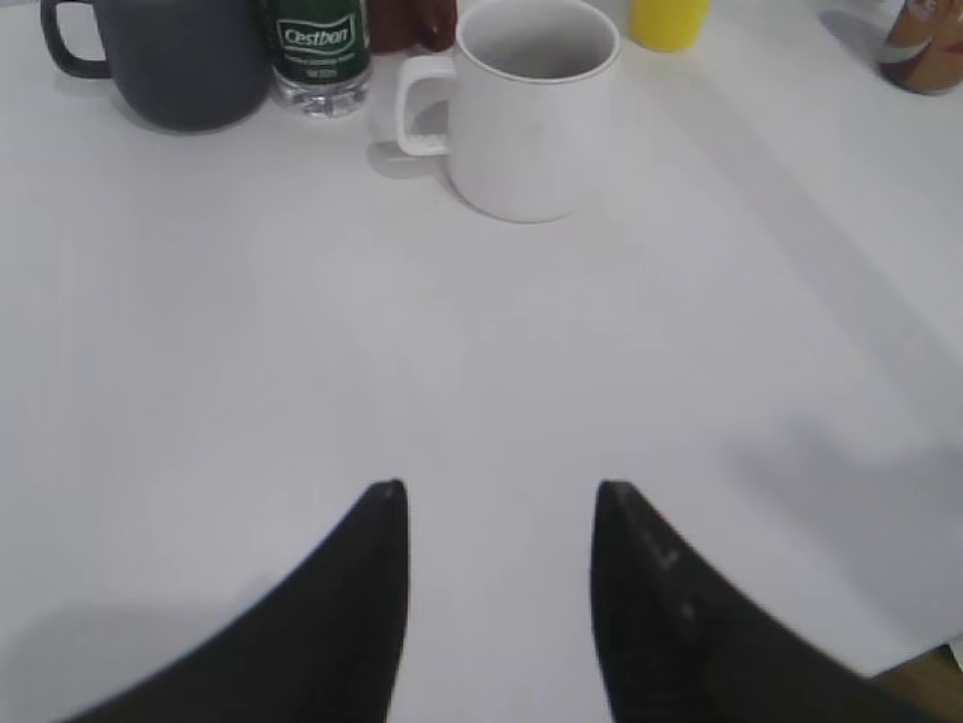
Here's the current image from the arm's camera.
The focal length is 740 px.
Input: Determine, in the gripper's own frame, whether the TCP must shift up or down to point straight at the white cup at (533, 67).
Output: Up
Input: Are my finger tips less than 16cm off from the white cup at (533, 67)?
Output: No
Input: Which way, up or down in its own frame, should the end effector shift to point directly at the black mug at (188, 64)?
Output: Up
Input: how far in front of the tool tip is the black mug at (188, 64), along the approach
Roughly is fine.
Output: 32cm
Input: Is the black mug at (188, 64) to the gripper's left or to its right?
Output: Left
